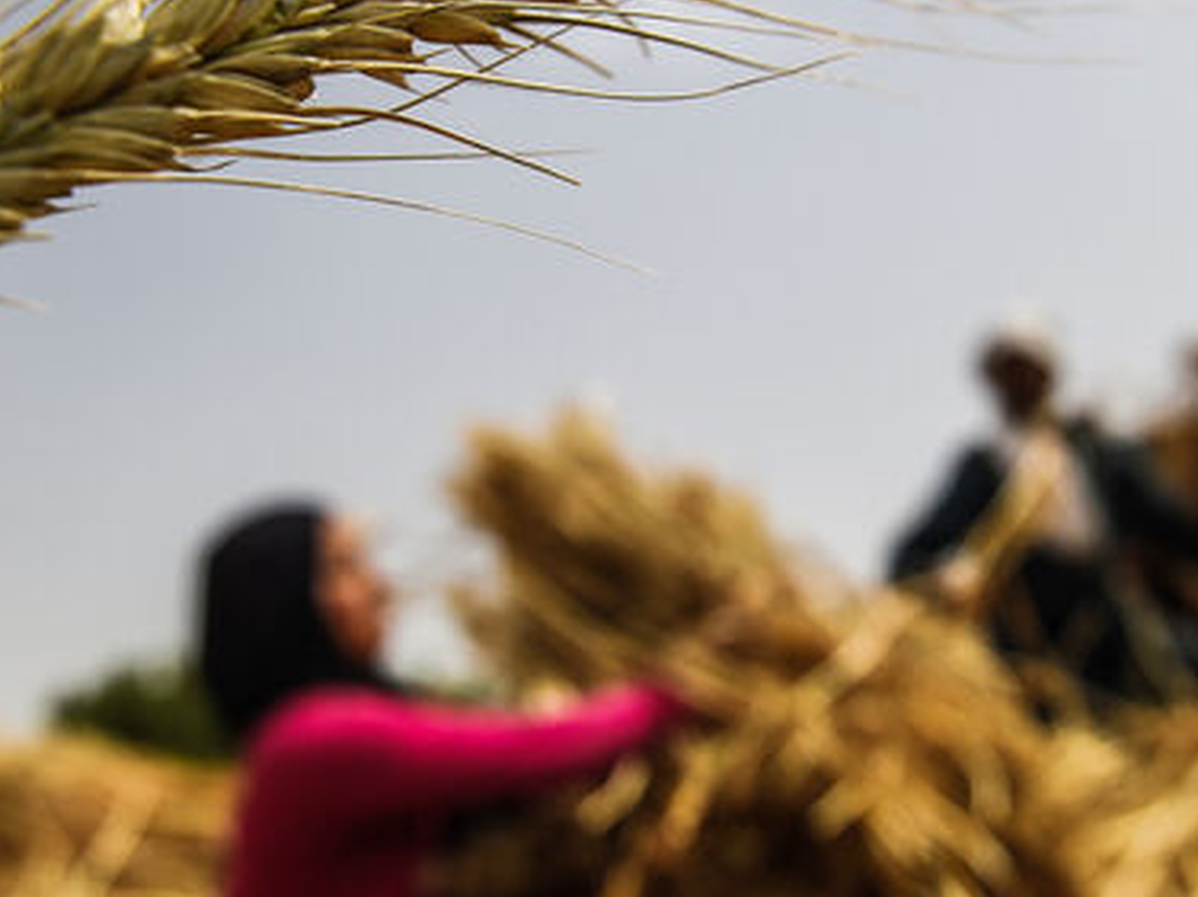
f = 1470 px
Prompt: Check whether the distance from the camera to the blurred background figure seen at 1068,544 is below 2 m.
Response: no

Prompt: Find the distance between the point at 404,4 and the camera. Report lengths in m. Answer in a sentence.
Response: The camera is 1.0 m from the point at 404,4.

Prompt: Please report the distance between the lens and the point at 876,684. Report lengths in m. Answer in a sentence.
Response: The point at 876,684 sits about 2.1 m away.

